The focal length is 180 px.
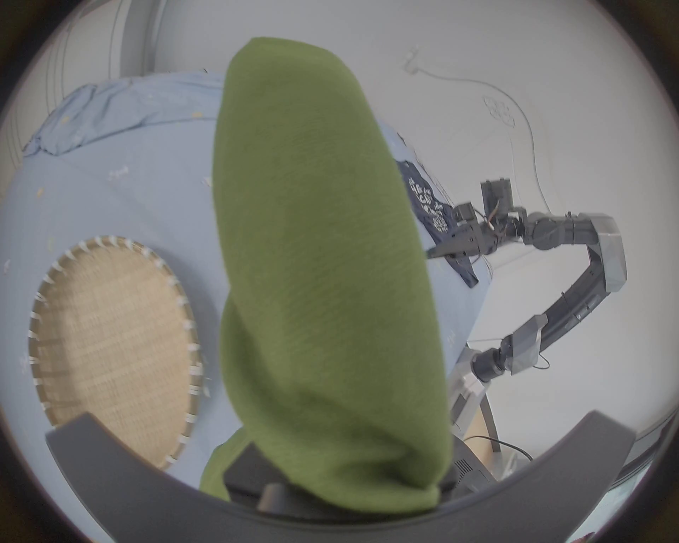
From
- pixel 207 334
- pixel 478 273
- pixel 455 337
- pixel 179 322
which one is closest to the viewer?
pixel 179 322

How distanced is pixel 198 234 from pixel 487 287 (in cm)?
110.1

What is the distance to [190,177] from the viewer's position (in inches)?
10.87

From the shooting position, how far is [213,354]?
208 mm

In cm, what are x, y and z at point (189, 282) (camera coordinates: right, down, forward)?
(-22.6, 1.6, 22.4)

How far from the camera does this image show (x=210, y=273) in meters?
0.245

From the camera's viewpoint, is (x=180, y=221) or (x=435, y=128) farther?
(x=435, y=128)

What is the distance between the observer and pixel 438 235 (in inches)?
24.01

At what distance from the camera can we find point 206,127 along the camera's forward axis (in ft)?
1.098

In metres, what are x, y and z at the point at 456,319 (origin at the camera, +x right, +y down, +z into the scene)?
(0.373, 0.153, 0.515)

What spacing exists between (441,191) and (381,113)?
0.735 metres

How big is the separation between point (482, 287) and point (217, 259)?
985 millimetres

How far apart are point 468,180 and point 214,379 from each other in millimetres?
1243

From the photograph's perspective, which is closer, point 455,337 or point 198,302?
point 198,302

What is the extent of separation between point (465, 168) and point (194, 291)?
121.9 centimetres

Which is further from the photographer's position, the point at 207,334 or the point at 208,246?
the point at 208,246

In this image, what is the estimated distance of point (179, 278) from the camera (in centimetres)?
21.7

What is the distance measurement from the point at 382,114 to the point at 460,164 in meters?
0.677

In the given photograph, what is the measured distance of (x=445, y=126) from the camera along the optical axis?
30.55 inches

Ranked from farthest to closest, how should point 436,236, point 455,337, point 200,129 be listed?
point 436,236, point 455,337, point 200,129

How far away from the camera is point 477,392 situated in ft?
1.224

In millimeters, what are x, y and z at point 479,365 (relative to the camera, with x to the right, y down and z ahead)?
(380, 258, 389)

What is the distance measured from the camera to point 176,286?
167mm
